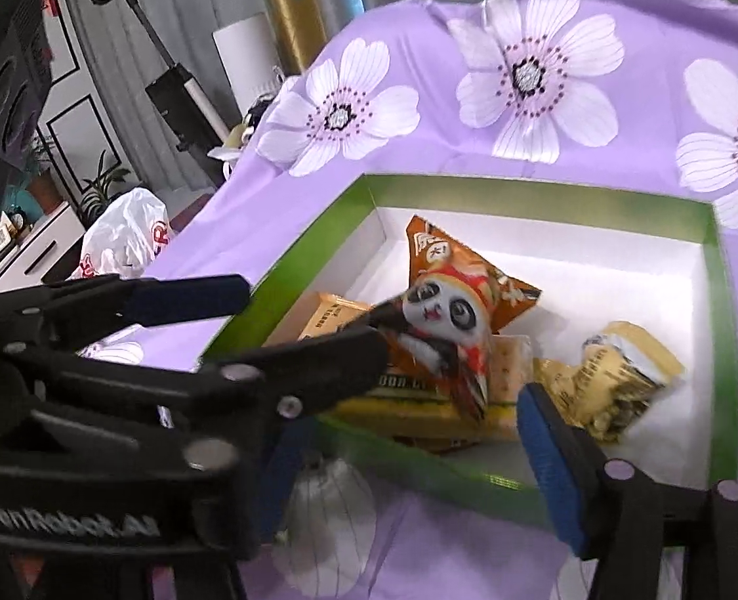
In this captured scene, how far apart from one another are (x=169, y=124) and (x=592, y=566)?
1423 mm

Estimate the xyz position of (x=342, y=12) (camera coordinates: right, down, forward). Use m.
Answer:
(-0.091, -0.722, 0.830)

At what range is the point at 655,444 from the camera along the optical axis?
0.533ft

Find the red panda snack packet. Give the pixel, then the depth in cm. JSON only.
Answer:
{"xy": [449, 329], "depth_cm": 16.1}

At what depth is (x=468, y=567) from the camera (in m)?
0.16

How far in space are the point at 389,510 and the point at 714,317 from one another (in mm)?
203

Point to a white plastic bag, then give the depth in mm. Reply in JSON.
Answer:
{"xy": [123, 239], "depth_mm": 698}

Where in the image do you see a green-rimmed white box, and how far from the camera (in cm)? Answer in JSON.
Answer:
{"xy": [721, 318], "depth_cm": 14.1}

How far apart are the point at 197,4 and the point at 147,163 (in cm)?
113.2

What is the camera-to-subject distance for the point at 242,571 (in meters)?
0.18

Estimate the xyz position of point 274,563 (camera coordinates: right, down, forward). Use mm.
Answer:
(-57, 144, 184)

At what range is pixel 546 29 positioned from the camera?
1.136 feet

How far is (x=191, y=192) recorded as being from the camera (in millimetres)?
1844

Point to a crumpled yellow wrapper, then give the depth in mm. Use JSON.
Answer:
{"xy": [618, 377], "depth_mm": 149}

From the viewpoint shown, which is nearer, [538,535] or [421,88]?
[538,535]

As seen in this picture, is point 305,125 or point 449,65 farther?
point 305,125

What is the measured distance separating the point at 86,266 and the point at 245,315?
0.67m

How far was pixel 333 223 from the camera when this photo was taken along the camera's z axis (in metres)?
0.30

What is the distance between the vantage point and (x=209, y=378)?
72 millimetres

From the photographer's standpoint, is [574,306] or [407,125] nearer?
[574,306]

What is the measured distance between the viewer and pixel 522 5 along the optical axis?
350mm
